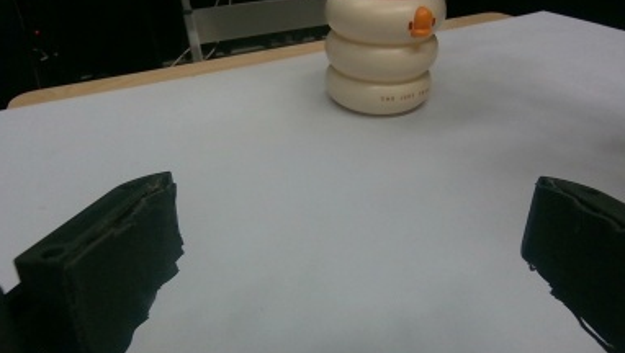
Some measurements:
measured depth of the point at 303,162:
28 centimetres
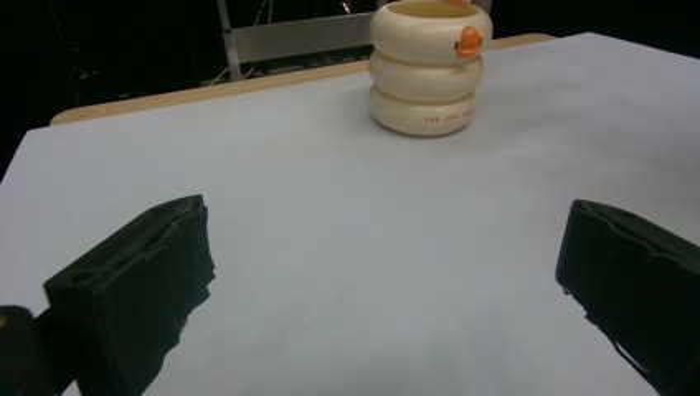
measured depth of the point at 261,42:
168 centimetres
